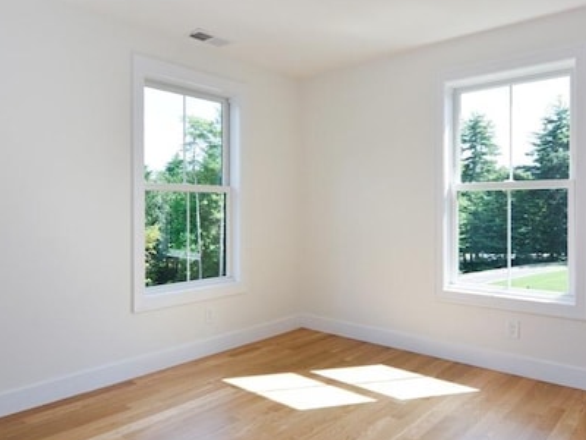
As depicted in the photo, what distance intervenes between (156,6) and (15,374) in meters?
2.47

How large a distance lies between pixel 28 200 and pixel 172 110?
134cm

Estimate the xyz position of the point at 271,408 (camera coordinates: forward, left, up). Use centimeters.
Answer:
(286, 13, -115)

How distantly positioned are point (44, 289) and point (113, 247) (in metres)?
0.52

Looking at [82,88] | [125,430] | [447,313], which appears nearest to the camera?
[125,430]

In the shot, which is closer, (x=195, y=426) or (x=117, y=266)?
(x=195, y=426)

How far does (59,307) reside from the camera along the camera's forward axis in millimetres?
3034

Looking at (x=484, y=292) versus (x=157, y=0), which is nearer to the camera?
(x=157, y=0)

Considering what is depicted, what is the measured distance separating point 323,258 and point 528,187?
6.57ft

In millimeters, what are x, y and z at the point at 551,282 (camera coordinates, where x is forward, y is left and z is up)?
(3332, -1869, -448)

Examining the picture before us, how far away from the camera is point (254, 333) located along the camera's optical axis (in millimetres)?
4295

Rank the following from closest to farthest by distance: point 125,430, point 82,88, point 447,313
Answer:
point 125,430, point 82,88, point 447,313

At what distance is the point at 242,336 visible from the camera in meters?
4.19

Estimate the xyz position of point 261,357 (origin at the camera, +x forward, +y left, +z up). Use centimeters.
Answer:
(383, 26, -112)

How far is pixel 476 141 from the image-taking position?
12.1 ft

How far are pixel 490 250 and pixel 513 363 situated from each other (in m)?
0.84

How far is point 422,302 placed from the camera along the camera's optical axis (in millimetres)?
3882

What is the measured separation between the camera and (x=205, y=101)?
4.02 meters

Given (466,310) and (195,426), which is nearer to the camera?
(195,426)

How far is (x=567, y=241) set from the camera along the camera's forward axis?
324 centimetres

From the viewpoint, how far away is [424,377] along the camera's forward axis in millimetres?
3340

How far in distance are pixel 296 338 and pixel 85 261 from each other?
206 centimetres

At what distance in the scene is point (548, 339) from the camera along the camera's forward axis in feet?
10.6
